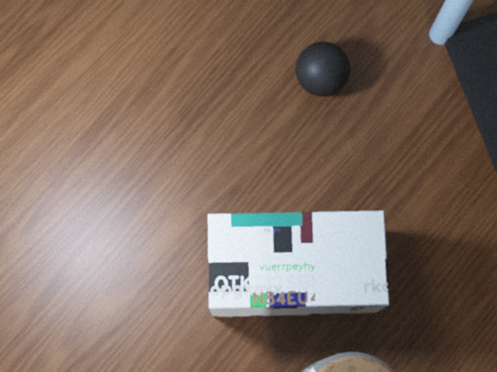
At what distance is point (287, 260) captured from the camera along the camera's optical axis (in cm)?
62.7

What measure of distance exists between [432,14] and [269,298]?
28.5 cm

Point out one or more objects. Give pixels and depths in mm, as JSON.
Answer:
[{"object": "ball", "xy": [322, 69], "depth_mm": 691}]

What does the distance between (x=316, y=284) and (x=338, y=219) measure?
0.048m

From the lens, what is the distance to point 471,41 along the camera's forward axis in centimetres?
72.7

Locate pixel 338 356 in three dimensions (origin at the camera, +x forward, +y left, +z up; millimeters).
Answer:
(564, -55, -105)

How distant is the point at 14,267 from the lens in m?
0.698

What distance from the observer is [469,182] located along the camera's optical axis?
715 mm

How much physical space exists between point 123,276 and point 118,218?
0.046 m

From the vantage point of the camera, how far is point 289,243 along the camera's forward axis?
0.629 metres

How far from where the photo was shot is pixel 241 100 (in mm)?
728

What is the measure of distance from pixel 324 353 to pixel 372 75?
0.225 metres

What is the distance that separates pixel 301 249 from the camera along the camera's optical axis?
629 millimetres

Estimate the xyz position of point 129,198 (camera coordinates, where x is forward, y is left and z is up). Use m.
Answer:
(0.710, 0.093, -0.009)

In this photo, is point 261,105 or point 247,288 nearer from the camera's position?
point 247,288

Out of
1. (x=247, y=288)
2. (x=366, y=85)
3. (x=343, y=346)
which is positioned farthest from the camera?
(x=366, y=85)

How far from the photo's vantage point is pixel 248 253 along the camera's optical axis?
0.628 m
